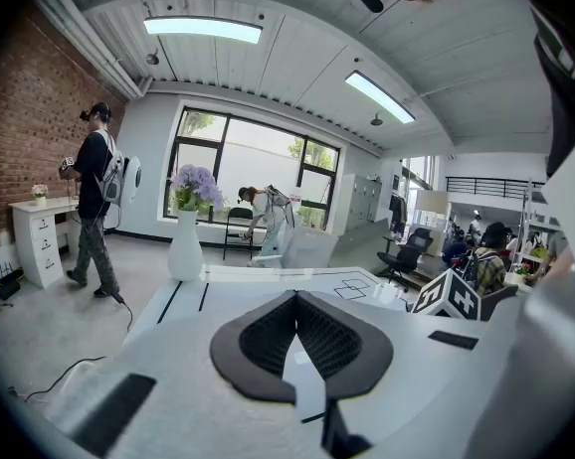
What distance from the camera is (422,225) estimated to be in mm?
3499

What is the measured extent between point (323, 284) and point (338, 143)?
3.485 meters

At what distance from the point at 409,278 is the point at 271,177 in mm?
3291

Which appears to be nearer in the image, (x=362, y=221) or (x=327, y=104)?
(x=327, y=104)

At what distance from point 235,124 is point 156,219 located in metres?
2.313

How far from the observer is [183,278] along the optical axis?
37.2 centimetres

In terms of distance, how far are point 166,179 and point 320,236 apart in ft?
9.463

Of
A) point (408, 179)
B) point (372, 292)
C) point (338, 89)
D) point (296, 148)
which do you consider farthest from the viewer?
point (408, 179)

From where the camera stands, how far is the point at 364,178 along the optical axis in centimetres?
285.8

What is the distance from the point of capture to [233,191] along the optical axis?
2.792 m

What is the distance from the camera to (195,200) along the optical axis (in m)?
0.352

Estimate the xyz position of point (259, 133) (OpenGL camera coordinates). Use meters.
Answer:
(-0.595, 1.942, -2.682)

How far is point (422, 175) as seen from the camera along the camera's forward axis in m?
4.157

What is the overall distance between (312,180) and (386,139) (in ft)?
6.637

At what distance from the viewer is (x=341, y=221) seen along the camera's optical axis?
3089mm

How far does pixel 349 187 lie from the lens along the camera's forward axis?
9.548 feet

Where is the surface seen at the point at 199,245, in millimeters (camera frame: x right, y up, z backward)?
(-261, -52, -414)

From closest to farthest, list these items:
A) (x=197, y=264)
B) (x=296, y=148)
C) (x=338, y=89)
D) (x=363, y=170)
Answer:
(x=197, y=264), (x=338, y=89), (x=296, y=148), (x=363, y=170)

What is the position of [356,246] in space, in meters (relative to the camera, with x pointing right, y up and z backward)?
(1.363, -0.360, -2.804)

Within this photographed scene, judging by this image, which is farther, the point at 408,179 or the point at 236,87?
the point at 408,179

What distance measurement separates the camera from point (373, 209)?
3.129 m

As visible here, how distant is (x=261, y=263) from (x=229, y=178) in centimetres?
209.9

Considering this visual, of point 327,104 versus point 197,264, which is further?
point 327,104
